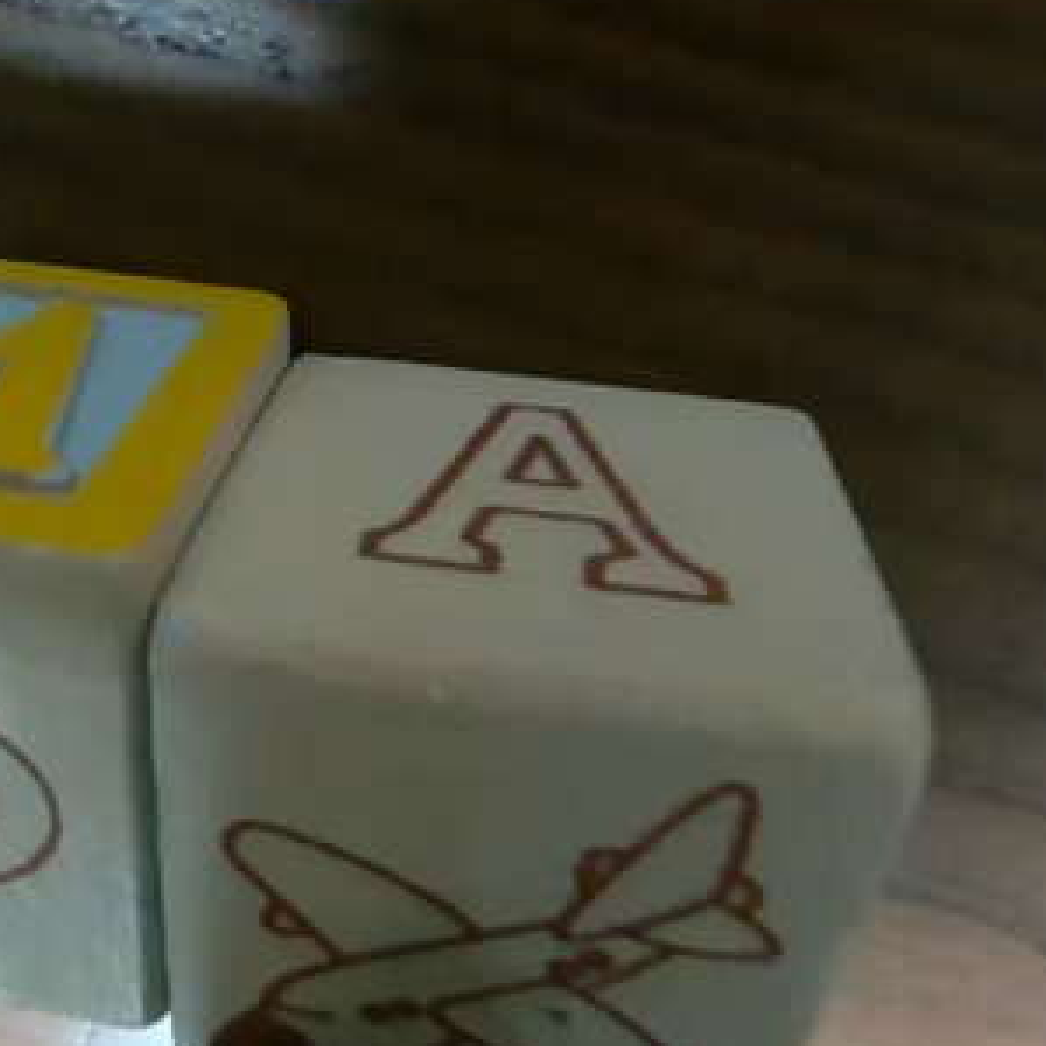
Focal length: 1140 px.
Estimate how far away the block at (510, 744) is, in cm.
4.6
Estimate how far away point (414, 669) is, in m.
0.05
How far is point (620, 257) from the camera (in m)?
0.06
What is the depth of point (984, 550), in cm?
6.8
